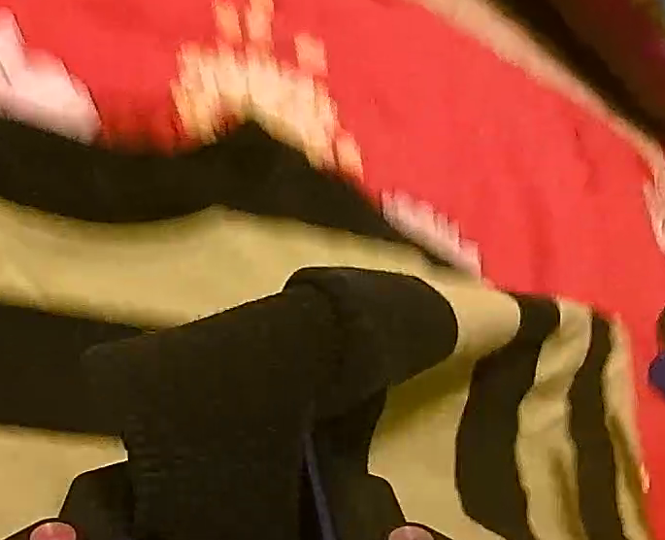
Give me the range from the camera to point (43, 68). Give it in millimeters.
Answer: approximately 208 millimetres
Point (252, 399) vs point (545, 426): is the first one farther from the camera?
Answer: no
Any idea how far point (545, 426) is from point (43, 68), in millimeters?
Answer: approximately 251 millimetres
